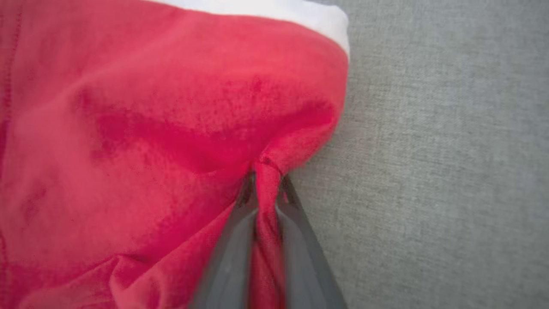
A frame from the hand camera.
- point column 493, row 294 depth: 65 mm
